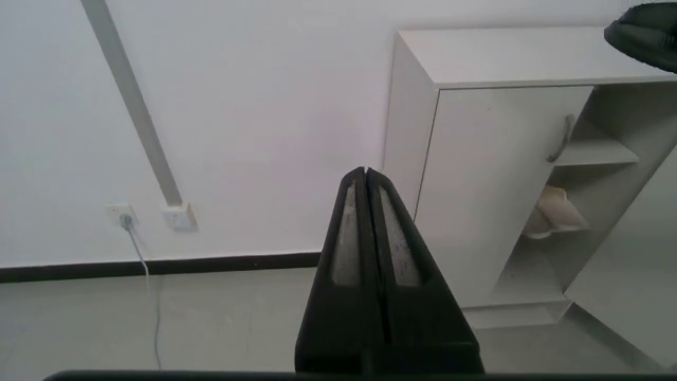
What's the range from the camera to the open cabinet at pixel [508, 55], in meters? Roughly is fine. 0.52 meters.
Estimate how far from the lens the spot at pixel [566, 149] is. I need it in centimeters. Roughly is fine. 69 centimeters.
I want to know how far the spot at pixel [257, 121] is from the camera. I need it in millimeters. 763 millimeters.
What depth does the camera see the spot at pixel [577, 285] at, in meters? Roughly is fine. 0.84 meters.
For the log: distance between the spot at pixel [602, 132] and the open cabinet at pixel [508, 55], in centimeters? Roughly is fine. 39 centimeters.
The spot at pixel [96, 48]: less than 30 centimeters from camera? No.
